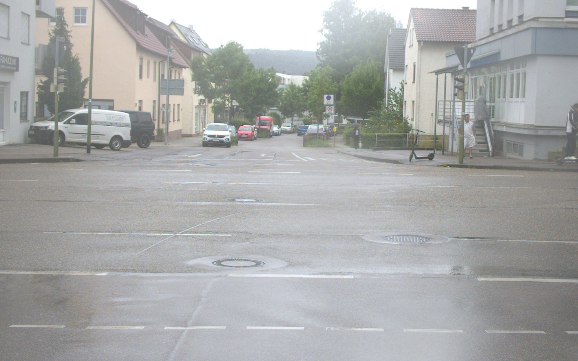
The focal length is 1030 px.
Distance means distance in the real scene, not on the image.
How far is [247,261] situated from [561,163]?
21651 mm

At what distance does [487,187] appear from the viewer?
24382 millimetres

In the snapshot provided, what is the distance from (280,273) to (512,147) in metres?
31.9

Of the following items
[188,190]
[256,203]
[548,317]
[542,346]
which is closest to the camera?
[542,346]

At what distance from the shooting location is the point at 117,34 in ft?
215

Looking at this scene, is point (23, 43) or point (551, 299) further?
point (23, 43)

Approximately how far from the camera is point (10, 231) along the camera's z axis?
16.4 meters

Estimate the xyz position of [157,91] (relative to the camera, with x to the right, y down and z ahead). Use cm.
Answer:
(-897, -591, 7145)

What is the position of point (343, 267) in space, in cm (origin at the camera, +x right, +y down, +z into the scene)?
(73, 117, 1334)

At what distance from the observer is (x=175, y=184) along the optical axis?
24122 millimetres

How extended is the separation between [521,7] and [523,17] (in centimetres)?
132

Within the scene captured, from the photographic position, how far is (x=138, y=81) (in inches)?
2594

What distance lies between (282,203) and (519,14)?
24.6 metres

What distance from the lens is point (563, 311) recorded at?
407 inches

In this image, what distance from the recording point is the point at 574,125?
106 feet

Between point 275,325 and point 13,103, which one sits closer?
point 275,325

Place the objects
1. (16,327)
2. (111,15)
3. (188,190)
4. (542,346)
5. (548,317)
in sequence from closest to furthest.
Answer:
(542,346)
(16,327)
(548,317)
(188,190)
(111,15)

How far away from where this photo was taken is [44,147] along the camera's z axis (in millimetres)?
40465

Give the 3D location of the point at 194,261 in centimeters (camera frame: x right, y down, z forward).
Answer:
(-122, 112, 1363)

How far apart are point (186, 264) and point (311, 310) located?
11.2ft

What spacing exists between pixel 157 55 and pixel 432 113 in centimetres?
1997

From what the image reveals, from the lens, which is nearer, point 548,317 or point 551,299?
point 548,317

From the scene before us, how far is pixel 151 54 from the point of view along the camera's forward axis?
67964mm
